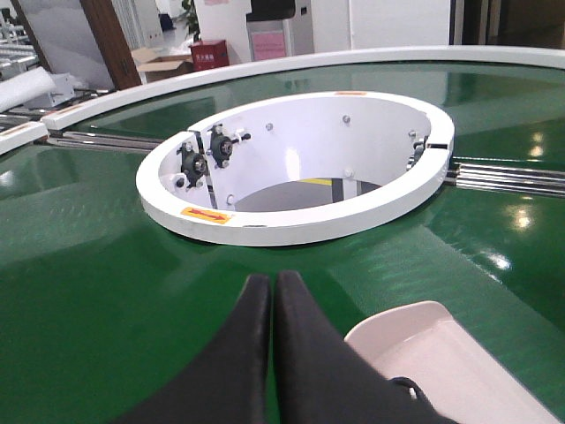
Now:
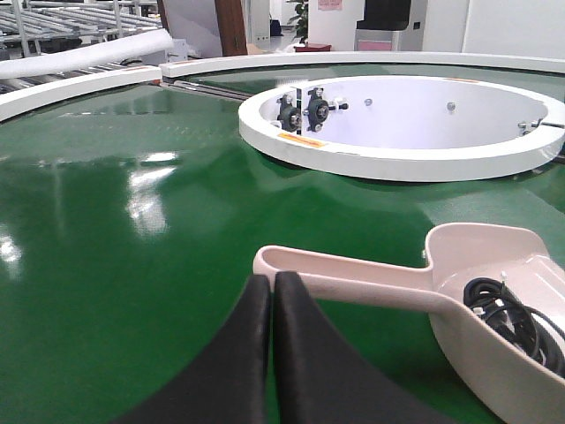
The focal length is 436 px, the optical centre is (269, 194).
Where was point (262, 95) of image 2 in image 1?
[160, 149]
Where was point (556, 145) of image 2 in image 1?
[444, 168]
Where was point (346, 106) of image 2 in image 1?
[248, 136]
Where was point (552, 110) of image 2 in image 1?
[434, 125]
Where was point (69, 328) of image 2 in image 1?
out of view
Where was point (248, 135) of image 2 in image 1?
[151, 212]
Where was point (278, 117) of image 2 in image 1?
[181, 168]
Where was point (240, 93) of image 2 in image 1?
[137, 138]
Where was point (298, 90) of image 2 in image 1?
[197, 133]
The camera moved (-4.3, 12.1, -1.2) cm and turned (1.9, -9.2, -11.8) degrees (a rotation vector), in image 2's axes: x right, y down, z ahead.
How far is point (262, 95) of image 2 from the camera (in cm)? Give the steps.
Match in image 1: (160, 149)
Lens distortion: small
With the camera's turn undone = (160, 149) rotated by (-1.9, 9.2, 11.8) degrees = (241, 151)
Shift in y = 151 - 95 = 56 px
Pixels from centre = 151 - 194 = -43 px
Depth = (focal length * move down - pixels from centre * move ahead) / shift = (436 * 12.1 - (-43) * (-1.2)) / 56 = (5275.6 - 51.6) / 56 = 5224 / 56 = 93.3 cm
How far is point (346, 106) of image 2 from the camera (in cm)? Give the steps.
Match in image 1: (248, 136)
Lens distortion: small
With the camera's turn undone = (248, 136) rotated by (-1.9, 9.2, 11.8) degrees = (329, 154)
Shift in y = 154 - 106 = 48 px
Pixels from centre = 154 - 194 = -40 px
Depth = (focal length * move down - pixels from centre * move ahead) / shift = (436 * 12.1 - (-40) * (-1.2)) / 48 = (5275.6 - 48) / 48 = 5227.6 / 48 = 108.9 cm
